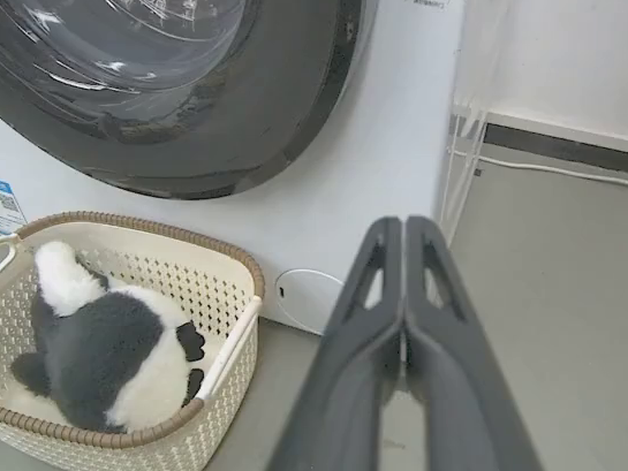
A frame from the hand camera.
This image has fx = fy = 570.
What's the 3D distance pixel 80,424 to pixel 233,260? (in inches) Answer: about 8.3 inches
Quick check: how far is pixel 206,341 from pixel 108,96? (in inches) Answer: about 11.8 inches
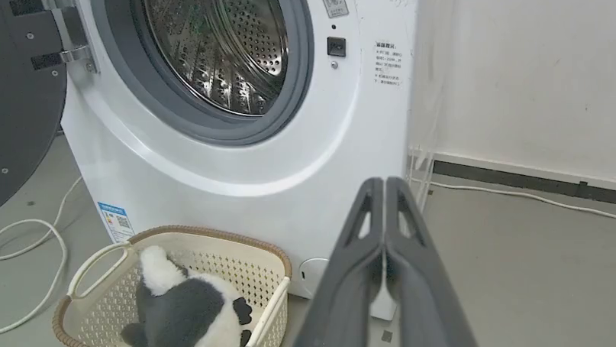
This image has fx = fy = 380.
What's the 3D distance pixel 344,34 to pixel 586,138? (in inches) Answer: about 29.3 inches
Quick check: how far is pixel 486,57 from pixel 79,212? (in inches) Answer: about 42.1 inches
